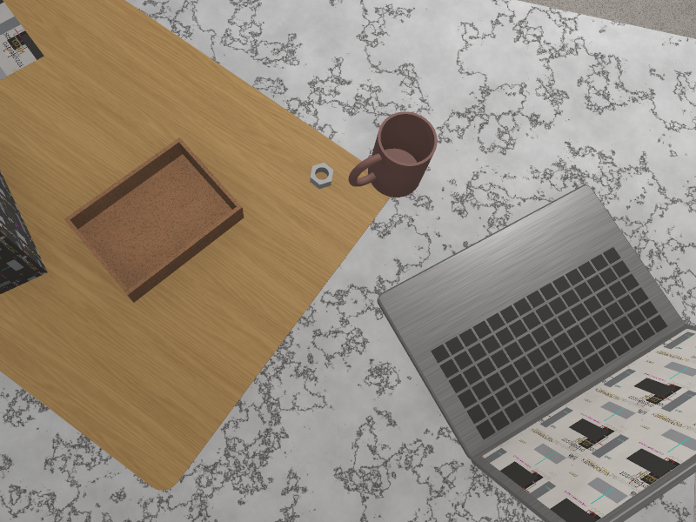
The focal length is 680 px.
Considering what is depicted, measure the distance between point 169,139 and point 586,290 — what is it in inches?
20.83

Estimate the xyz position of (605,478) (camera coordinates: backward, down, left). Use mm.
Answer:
(-617, 196, -232)

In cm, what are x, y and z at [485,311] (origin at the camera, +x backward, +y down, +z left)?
(-78.8, 5.8, -15.8)

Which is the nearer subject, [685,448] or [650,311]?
[685,448]

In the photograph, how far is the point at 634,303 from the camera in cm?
80.9

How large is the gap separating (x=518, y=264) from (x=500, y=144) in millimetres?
162

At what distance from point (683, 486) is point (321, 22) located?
0.71m

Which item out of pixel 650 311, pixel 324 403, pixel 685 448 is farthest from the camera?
pixel 650 311

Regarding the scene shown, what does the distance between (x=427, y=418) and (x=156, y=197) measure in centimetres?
40.0

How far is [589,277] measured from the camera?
0.81 metres

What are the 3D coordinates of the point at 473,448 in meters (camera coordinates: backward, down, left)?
(-0.741, 0.203, -0.136)

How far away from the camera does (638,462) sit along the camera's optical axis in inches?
24.35

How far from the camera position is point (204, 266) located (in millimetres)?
783

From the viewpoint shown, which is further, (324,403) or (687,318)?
(687,318)

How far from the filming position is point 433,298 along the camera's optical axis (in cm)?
78.7

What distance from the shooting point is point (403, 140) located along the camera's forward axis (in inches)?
32.42

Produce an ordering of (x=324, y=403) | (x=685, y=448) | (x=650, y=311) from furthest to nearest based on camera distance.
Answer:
(x=650, y=311)
(x=324, y=403)
(x=685, y=448)

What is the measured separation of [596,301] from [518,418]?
17.1cm

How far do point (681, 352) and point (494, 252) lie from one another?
0.23 m

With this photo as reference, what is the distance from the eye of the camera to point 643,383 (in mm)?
731

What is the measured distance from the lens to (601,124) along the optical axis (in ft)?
2.92

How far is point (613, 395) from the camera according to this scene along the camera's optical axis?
28.85 inches

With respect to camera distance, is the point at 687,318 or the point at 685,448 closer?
the point at 685,448
